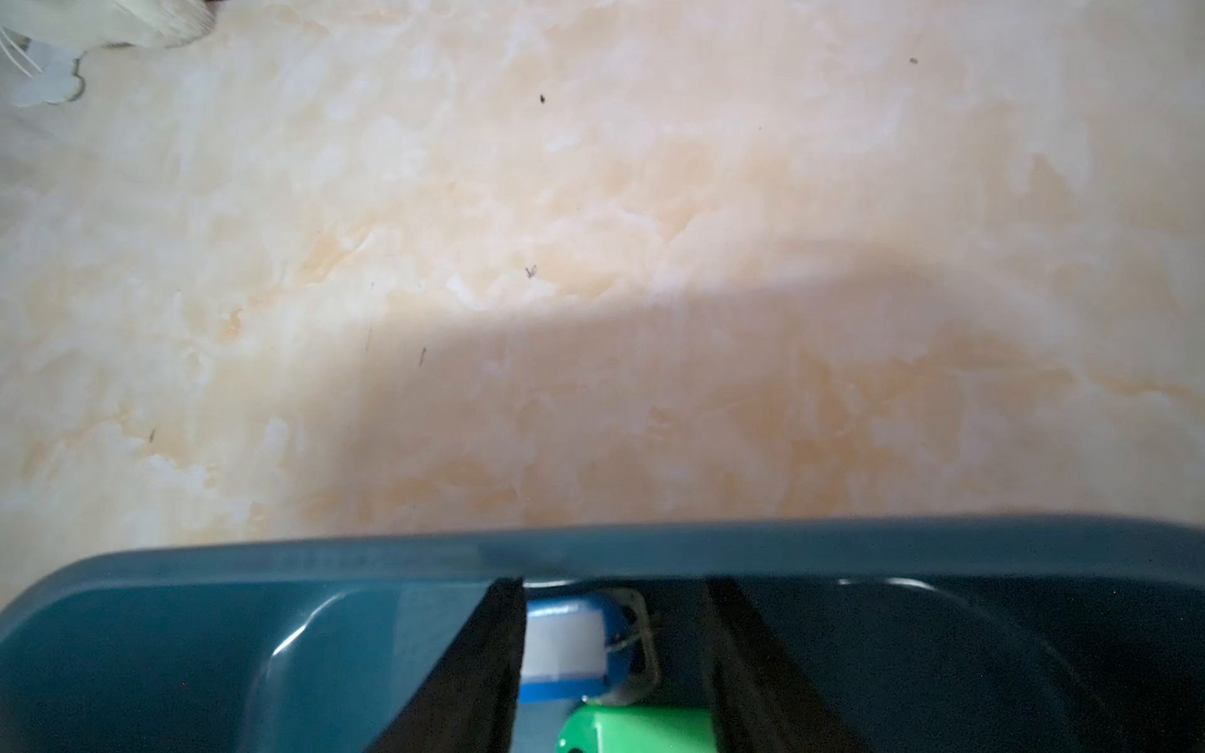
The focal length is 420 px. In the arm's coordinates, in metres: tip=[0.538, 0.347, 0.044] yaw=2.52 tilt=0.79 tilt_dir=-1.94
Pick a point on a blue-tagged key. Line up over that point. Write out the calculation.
Blue-tagged key: pixel (563, 645)
Where the gripper would land: (625, 596)
Error right in the image ≈ -0.015 m
Error up in the image ≈ -0.011 m
Image right, in the arm's axes = (cos(yaw), sin(yaw)) = (cos(2.52), sin(2.52)) = (-0.813, 0.582)
Image up, in the arm's axes = (-sin(yaw), cos(yaw)) = (-0.582, -0.813)
Move = error right × image right + error up × image up = -0.015 × (-0.813, 0.582) + (-0.011) × (-0.582, -0.813) = (0.019, 0.000) m
Goal = tip + move = (0.538, 0.347) + (0.019, 0.000) = (0.557, 0.347) m
Length of the move = √(0.019² + 0.000²) = 0.019 m
Already lined up (within 0.02 m)? 0.019 < 0.02, so yes
